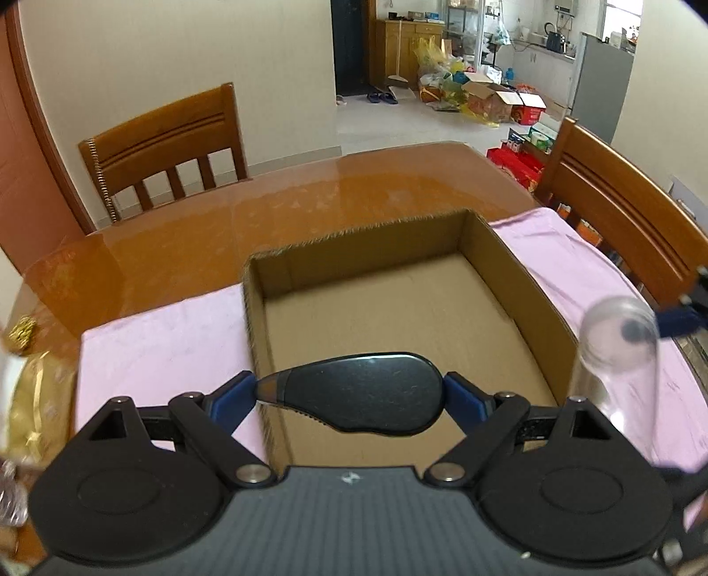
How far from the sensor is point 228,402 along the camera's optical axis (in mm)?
113

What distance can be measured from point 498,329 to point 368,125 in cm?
259.8

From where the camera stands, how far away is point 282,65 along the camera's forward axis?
150.1cm

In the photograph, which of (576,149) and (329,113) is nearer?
(576,149)

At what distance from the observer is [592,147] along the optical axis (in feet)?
1.379

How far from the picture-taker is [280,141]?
6.171 ft

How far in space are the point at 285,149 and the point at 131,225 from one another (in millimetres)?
1684

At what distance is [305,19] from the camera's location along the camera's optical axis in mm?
1317

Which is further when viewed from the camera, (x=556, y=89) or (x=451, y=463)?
(x=556, y=89)

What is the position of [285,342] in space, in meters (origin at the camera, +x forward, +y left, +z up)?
(0.307, 0.062, -0.041)

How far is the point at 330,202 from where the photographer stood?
469mm

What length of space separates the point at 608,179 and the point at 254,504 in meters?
0.640

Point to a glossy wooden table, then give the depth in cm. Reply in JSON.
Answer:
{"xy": [310, 195], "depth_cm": 48.4}

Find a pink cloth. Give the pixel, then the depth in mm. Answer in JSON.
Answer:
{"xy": [168, 337], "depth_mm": 324}

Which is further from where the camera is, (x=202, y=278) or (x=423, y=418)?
(x=202, y=278)

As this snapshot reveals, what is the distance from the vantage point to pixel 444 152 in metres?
0.575

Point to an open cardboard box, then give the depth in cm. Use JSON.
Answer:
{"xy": [500, 248], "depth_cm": 30.4}

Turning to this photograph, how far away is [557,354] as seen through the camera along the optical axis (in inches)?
9.69

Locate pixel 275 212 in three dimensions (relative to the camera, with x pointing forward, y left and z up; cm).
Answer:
(45.8, 10.8, 12.4)

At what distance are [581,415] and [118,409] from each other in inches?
5.46
